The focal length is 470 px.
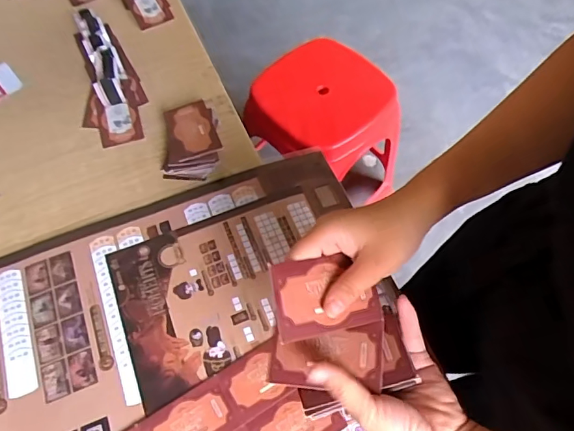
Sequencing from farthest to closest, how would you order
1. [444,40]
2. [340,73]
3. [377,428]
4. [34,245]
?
1. [444,40]
2. [340,73]
3. [34,245]
4. [377,428]

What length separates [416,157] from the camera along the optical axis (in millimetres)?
1640

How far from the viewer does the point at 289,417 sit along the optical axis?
0.448 m

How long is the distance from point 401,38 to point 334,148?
3.542ft

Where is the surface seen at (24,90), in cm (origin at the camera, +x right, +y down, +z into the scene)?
(-37.4, -17.8, 66.8)

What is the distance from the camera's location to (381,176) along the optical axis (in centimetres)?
154.0

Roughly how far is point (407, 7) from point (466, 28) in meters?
0.257

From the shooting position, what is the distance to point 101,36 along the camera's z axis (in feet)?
2.161

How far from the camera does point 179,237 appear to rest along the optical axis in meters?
0.542

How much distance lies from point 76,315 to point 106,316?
32 mm

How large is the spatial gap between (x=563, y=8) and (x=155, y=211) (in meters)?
2.030

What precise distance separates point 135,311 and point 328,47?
2.738ft

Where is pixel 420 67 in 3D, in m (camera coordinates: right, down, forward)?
(0.512, -0.570, 1.804)

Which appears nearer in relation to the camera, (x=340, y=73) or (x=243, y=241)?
(x=243, y=241)

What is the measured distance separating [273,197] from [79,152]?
0.859ft

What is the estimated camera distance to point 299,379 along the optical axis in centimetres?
34.7

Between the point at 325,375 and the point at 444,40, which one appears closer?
the point at 325,375

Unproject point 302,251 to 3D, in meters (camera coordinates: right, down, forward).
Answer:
(0.011, 0.026, 0.337)

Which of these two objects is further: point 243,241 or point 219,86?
point 219,86

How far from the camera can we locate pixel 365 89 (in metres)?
1.045

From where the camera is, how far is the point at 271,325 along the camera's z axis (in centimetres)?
49.4

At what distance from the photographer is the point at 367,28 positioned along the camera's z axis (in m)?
1.895

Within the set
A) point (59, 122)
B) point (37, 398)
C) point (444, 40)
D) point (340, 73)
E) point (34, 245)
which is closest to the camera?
point (37, 398)
